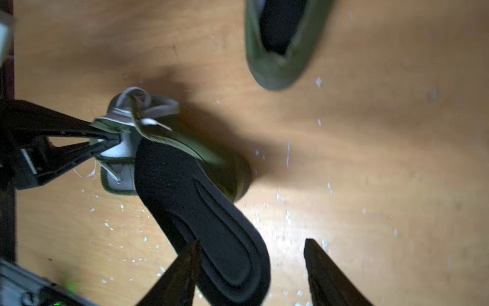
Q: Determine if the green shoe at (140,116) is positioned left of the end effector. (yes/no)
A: Yes.
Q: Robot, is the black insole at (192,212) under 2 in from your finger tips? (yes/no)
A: No.
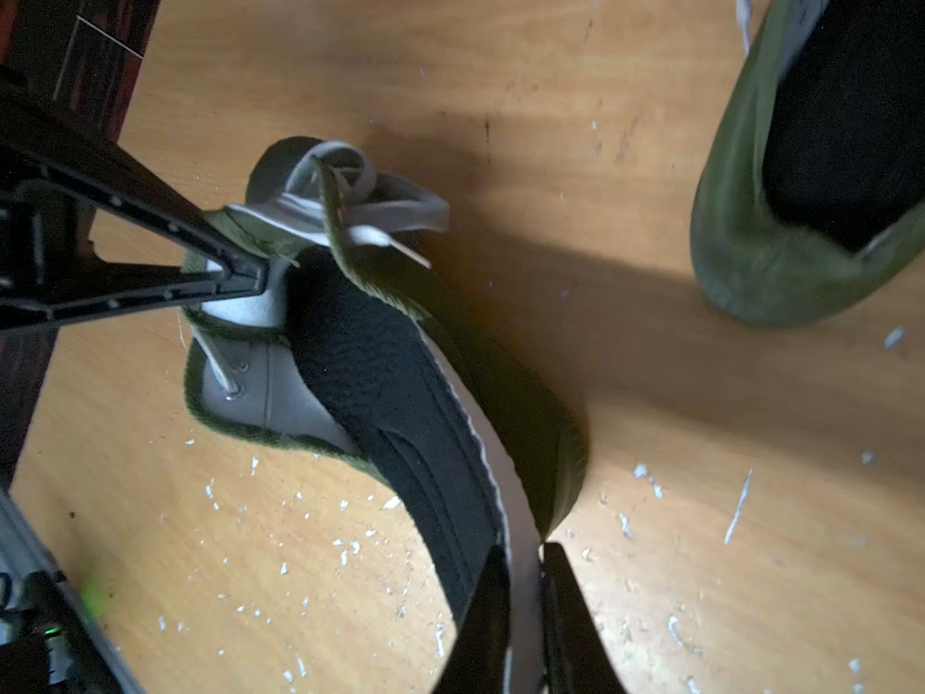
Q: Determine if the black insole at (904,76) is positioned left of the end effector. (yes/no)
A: No.
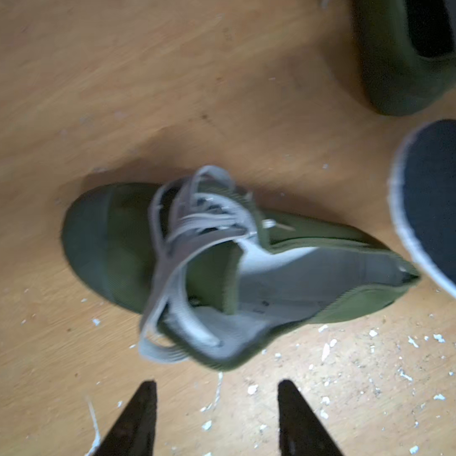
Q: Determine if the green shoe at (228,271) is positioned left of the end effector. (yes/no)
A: No.
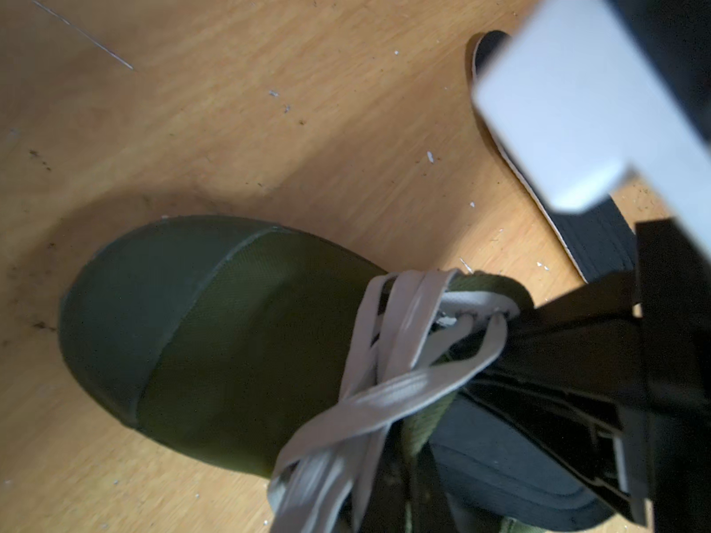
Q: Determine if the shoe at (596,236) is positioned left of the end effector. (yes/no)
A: No.
